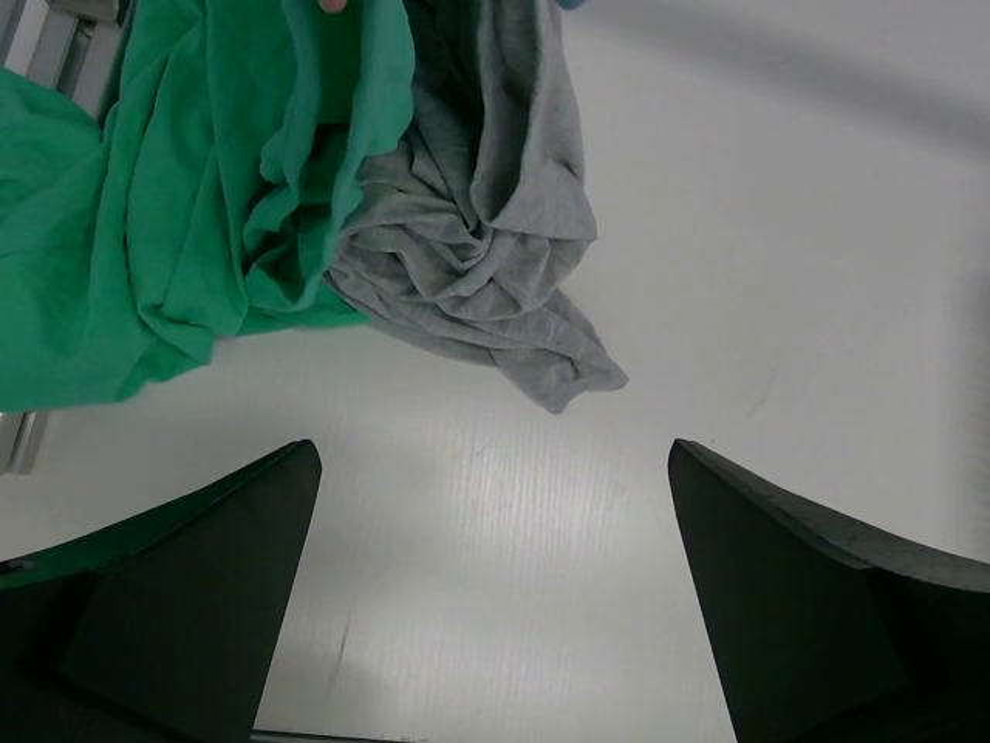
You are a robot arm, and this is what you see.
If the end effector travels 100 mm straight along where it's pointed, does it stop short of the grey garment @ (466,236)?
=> yes
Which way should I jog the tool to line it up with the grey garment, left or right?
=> left
